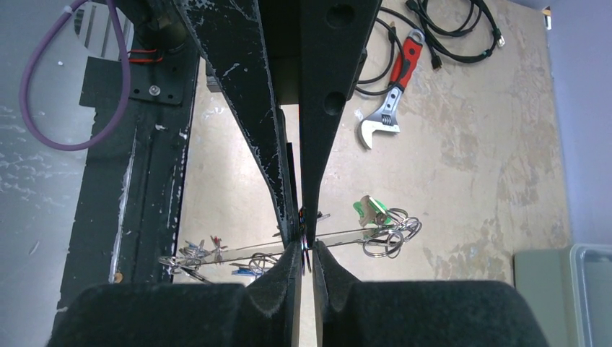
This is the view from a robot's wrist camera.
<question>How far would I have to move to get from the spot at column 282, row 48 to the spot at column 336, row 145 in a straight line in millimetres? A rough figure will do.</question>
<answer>371</answer>
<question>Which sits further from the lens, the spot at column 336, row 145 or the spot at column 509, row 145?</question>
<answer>spot at column 509, row 145</answer>
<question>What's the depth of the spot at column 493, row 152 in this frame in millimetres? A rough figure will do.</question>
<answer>579</answer>
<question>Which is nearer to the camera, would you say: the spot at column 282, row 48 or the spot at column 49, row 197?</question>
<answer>spot at column 282, row 48</answer>
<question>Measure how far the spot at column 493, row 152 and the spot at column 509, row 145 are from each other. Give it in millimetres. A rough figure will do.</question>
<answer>48</answer>
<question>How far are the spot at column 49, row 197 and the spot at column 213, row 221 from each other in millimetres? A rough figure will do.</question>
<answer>183</answer>
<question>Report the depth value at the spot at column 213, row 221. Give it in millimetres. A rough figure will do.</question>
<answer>410</answer>
